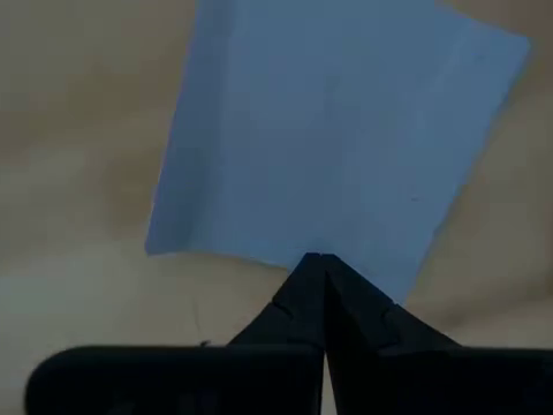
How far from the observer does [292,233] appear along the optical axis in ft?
0.31

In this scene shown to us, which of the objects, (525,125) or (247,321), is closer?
(525,125)

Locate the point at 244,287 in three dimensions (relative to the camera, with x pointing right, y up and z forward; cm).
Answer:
(-0.8, -2.1, 9.6)

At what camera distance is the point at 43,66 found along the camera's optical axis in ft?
0.25

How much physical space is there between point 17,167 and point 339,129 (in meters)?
0.07

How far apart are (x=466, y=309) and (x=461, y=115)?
0.168ft

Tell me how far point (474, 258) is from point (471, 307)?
0.01 m

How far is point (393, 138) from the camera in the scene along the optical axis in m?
0.09

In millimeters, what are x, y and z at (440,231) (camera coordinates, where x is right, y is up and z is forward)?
(41, -6, 91)

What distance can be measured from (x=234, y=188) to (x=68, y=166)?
37 mm

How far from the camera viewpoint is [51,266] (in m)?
0.09

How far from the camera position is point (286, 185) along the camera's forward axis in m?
0.09

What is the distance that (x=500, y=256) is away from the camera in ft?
0.30

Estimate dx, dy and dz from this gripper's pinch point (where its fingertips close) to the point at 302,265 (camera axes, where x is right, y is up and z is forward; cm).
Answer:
(-0.7, 0.6, -1.6)

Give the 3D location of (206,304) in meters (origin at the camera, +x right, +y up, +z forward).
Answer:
(-0.018, -0.025, 0.098)

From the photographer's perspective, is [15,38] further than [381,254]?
No

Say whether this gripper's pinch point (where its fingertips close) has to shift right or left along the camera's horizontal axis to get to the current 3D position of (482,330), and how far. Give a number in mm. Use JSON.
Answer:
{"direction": "right", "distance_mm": 43}

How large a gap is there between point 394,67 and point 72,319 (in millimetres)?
102

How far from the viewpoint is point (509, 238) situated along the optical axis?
0.09 meters

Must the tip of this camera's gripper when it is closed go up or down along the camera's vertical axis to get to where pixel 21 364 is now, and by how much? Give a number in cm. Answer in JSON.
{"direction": "down", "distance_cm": 2.4}

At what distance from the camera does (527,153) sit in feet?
0.27

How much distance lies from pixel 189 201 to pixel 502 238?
0.254ft

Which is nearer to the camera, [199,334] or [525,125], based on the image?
[525,125]

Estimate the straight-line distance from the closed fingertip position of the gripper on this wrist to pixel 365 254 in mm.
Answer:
18

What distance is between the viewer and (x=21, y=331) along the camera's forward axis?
0.10m
